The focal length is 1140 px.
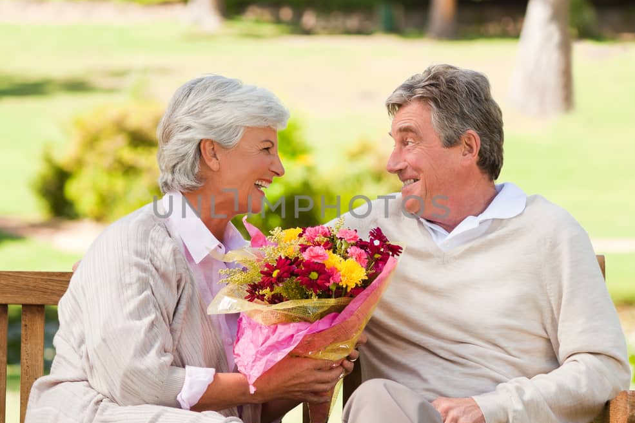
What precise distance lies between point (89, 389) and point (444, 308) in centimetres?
98

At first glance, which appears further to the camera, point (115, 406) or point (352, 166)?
point (352, 166)

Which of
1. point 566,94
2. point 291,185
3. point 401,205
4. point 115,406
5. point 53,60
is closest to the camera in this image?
point 115,406

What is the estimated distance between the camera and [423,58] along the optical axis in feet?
82.1

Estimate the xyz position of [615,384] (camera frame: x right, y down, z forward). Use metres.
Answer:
(0.78, 0.45, 2.98)

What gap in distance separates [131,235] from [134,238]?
0.01 metres

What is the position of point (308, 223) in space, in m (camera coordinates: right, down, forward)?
(-0.07, 0.10, 9.35)

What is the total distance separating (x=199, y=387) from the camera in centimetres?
279

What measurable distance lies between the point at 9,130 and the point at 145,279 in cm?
1808

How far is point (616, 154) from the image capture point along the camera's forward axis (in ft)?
61.1

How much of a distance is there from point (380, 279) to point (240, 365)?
16.2 inches

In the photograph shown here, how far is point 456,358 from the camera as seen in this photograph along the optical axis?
3.14 m

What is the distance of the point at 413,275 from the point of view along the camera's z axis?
10.5 ft

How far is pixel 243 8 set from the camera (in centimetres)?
3101

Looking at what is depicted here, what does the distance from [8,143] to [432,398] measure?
1739 centimetres

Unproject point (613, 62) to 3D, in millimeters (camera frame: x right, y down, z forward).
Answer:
(6679, -3362, 25808)

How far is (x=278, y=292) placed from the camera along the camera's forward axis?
275 centimetres

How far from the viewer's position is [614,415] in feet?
9.55

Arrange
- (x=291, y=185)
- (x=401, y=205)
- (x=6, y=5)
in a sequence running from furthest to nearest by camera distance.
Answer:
(x=6, y=5) > (x=291, y=185) > (x=401, y=205)

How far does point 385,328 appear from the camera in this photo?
10.5ft

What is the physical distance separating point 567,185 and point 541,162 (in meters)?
1.24

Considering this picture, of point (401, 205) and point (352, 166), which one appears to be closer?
point (401, 205)

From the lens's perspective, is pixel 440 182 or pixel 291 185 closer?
pixel 440 182
